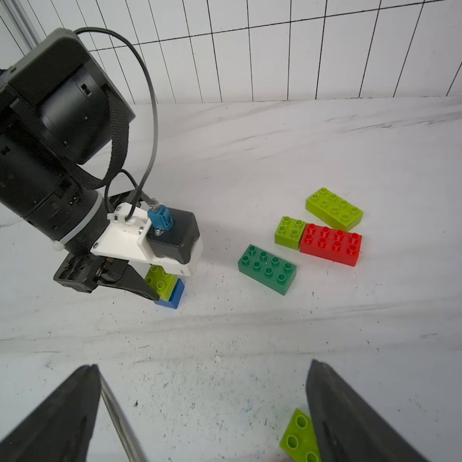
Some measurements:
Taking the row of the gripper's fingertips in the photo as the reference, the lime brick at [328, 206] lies above it.
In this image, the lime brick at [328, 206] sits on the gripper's right.
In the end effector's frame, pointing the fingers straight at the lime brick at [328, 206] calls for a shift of 0.168 meters to the right and 0.040 meters down.
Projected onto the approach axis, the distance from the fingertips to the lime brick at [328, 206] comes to 0.264 meters.
